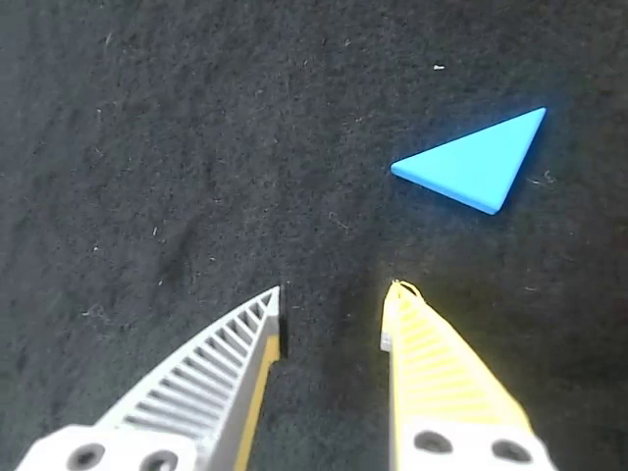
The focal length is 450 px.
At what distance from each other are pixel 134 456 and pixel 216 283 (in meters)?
0.08

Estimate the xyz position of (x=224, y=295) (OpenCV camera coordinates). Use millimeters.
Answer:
(-26, 22, 150)

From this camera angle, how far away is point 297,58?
15.9cm

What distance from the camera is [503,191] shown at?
0.13m

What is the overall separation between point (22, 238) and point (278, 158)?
105 mm

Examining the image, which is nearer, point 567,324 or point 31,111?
point 567,324

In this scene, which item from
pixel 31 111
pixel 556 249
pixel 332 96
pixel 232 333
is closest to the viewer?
pixel 232 333

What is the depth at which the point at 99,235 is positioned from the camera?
0.540 feet

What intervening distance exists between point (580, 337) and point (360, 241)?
0.07m

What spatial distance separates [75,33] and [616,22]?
19.6cm

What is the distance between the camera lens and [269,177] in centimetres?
15.3

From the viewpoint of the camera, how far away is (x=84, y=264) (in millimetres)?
164

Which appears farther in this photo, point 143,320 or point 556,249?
point 143,320

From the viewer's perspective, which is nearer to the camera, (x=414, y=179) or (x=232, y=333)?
(x=232, y=333)

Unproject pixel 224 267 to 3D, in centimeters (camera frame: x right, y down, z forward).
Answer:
(-2.7, 1.2, 15.1)

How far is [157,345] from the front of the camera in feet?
0.50

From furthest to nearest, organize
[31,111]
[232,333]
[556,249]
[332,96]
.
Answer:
[31,111], [332,96], [556,249], [232,333]

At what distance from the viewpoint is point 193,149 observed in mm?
161

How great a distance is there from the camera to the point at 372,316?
138 mm

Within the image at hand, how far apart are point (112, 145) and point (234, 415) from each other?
122 millimetres

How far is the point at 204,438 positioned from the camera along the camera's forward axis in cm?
7.8

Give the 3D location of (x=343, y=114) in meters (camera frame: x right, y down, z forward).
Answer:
(0.014, -0.039, 0.151)

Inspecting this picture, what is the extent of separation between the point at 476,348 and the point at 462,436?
6.1cm
